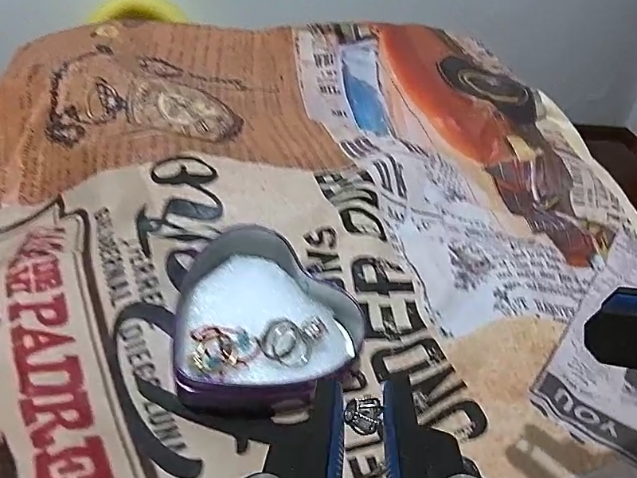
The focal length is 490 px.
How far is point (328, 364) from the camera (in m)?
0.243
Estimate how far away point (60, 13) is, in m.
0.974
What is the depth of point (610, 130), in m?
2.036
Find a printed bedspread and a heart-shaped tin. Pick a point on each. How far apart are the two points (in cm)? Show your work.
Printed bedspread: pixel (111, 362), depth: about 23.3 cm
Heart-shaped tin: pixel (246, 389), depth: about 22.0 cm
Difference in the image plane: about 8.0 cm
Depth difference = 23.3 - 22.0 = 1.3 cm
Distance = sqrt(difference in the image plane^2 + depth difference^2) = sqrt(8.0^2 + 1.3^2) = 8.1 cm
